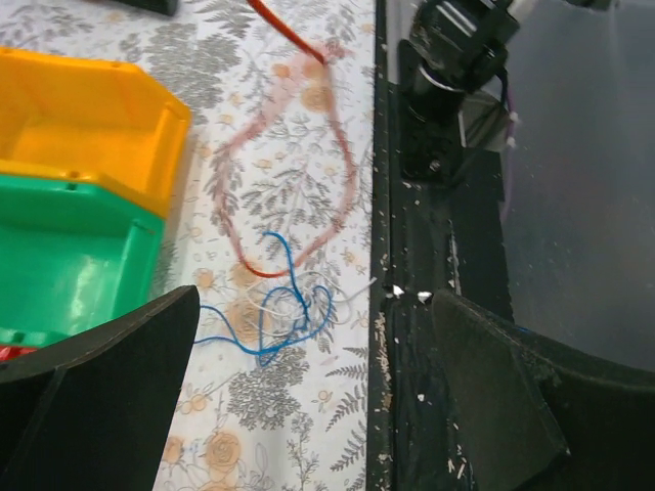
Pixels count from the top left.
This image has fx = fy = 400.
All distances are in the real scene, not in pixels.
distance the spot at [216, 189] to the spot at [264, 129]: 8.8 cm
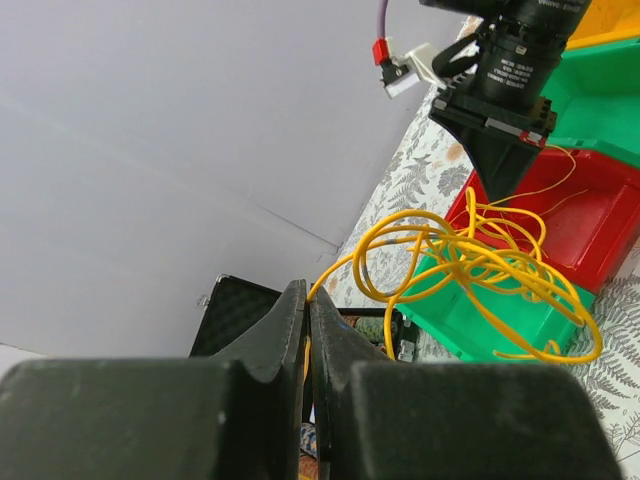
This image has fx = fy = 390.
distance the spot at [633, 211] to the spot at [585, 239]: 6.2 cm
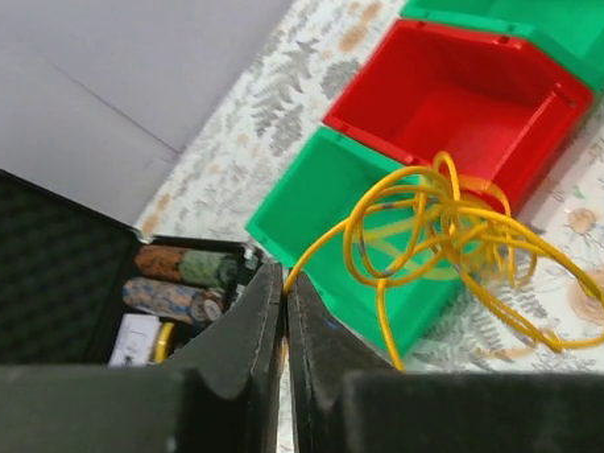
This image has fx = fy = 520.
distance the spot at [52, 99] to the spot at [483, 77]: 53.8 cm
